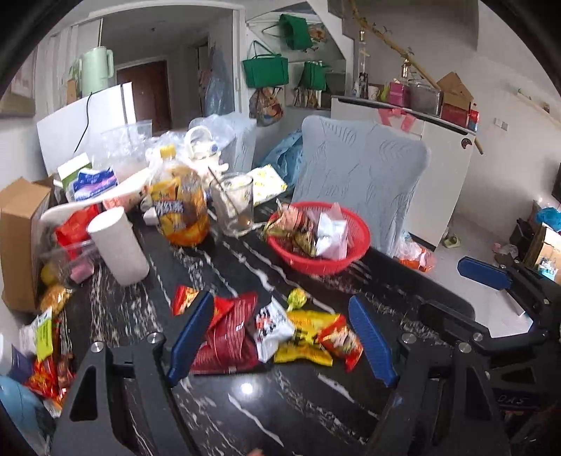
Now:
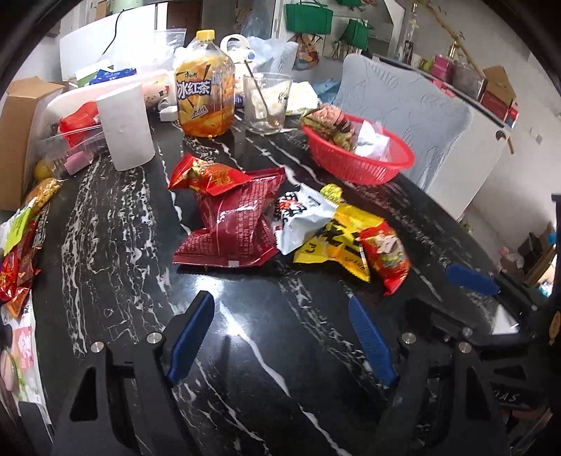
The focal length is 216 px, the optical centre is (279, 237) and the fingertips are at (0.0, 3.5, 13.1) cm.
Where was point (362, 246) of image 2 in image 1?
[321, 344]
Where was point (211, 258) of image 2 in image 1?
[216, 368]
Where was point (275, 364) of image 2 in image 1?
[271, 428]
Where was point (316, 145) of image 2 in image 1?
[280, 253]
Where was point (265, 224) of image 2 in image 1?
[248, 342]
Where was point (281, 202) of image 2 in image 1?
[257, 321]
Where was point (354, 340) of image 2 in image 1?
[325, 406]
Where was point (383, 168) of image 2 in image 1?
[338, 264]
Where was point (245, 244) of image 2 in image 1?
[237, 358]
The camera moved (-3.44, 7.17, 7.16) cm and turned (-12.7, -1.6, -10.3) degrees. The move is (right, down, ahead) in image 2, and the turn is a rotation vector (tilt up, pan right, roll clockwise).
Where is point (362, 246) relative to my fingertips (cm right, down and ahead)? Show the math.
Same point in image 1: (321, 344)
Lens distortion: large, but it mostly cancels out here
Without the rotation = (321, 344) rotated by (12.7, 1.6, 10.3) degrees = (309, 296)
Disparity in x = 309 - 362 = -53 px
Pixels from centre = 309 - 279 = 30 px
Depth = (focal length * move right - pixels from centre * move ahead) / disparity = (216 * (-3.44) - 30 * 7.16) / (-53) = (-743.04 - 214.8) / (-53) = -957.84 / (-53) = 18.1 cm
Right of the camera ~ 7.3 cm
Down from the camera ~ 0.8 cm
From the fingertips = (right, down, depth) - fingertips = (7.3, 0.8, 18.1) - (0.0, 3.5, 13.1) = (7.3, -2.7, 5.0) cm
Would the fingertips close on that exact spot? no
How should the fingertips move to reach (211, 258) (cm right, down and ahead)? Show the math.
Same point in image 1: (216, 368)
Lens distortion: too large to triangulate
Depth by eye ~ 17.3 cm
Right of the camera ~ -5.7 cm
Down from the camera ~ 1.7 cm
From the fingertips = (right, down, depth) - fingertips = (-5.7, 1.7, 17.3) - (0.0, 3.5, 13.1) = (-5.7, -1.8, 4.2) cm
Would the fingertips close on that exact spot? no
